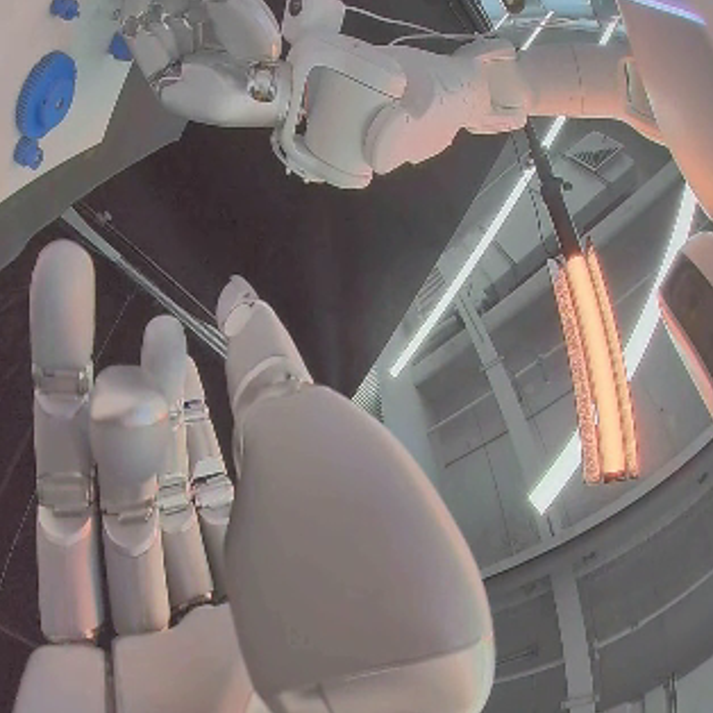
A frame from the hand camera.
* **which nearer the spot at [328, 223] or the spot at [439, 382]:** The spot at [328, 223].
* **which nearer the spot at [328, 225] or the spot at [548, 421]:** The spot at [328, 225].
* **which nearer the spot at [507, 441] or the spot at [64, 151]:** The spot at [64, 151].
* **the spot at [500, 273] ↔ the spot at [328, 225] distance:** 2.93 metres.
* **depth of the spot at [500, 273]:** 3.52 metres.
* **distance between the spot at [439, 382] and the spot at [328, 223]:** 2.41 metres.
